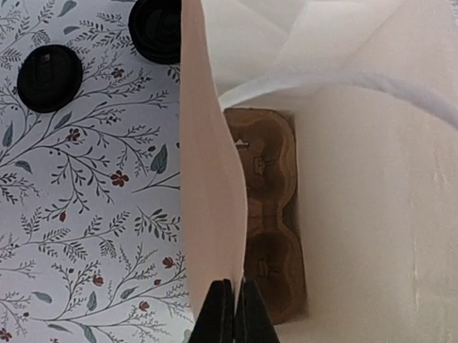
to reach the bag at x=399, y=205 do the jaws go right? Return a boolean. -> true
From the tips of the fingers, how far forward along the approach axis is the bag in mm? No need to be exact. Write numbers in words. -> sixty millimetres
